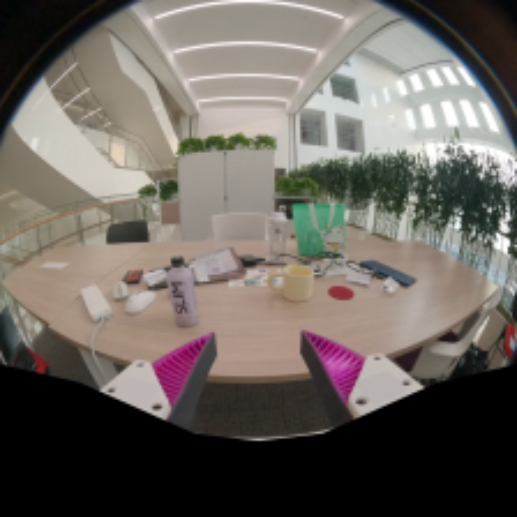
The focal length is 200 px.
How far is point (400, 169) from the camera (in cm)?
214.8
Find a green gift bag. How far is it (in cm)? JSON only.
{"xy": [310, 229], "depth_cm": 94.4}
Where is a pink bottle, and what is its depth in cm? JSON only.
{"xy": [178, 294], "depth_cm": 42.4}
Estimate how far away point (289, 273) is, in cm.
63.4
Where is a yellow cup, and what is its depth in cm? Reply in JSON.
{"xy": [298, 282], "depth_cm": 57.1}
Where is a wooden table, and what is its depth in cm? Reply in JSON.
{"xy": [231, 328], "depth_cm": 46.2}
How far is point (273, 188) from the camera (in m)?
3.170
